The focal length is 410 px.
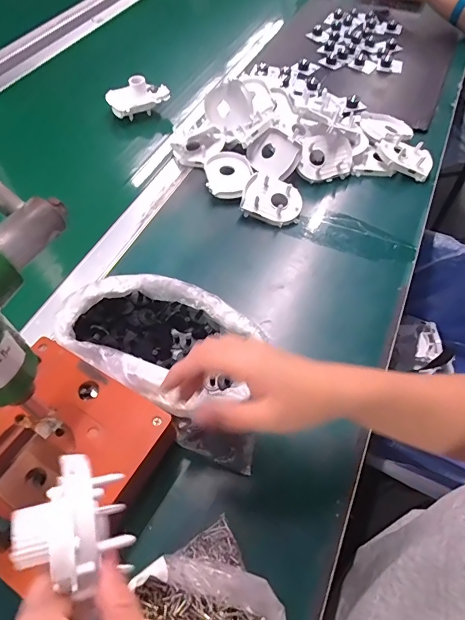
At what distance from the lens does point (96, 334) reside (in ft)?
1.412

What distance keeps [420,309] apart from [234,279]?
53.0 centimetres

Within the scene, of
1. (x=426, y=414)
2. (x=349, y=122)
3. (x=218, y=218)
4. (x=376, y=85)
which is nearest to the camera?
(x=426, y=414)

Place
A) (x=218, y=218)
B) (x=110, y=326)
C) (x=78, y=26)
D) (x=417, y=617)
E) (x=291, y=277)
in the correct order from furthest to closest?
1. (x=78, y=26)
2. (x=218, y=218)
3. (x=291, y=277)
4. (x=110, y=326)
5. (x=417, y=617)

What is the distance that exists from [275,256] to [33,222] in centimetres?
34.3

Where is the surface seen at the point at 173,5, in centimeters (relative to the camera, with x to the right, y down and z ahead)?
(-20.0, -103.3, 137.6)

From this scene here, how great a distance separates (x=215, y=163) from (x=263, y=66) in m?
0.294

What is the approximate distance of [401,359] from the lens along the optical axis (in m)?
0.807

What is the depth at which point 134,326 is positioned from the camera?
45.4 centimetres

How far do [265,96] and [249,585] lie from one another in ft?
2.151

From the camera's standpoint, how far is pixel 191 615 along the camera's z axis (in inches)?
11.43

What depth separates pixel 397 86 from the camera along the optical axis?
29.88 inches

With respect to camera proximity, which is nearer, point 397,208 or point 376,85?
point 397,208

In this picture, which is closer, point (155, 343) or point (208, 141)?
point (155, 343)

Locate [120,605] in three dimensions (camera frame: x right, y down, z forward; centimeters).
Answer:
(-5.4, 14.2, 19.5)

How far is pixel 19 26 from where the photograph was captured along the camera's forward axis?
6.589 ft

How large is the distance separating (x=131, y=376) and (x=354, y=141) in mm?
477

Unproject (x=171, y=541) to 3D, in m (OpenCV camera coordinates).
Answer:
(-0.052, 0.197, 0.347)

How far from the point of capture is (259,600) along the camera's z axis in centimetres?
28.5

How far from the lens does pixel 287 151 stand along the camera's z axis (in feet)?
1.947

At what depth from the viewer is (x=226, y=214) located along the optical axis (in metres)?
0.572

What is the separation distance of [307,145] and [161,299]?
0.325m

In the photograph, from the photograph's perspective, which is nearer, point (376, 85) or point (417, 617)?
point (417, 617)
